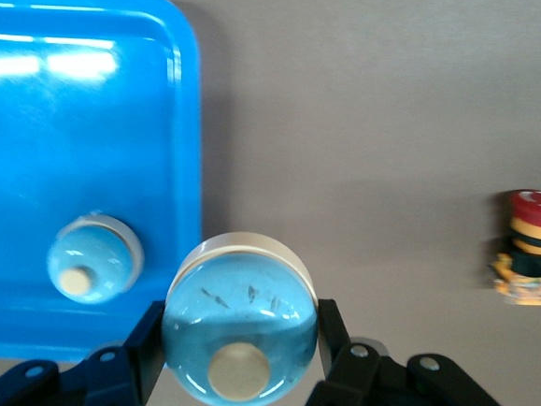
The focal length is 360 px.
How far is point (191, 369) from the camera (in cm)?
12.2
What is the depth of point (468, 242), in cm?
27.1
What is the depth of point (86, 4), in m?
0.203
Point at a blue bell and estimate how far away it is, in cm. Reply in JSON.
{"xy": [239, 329], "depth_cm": 11.8}
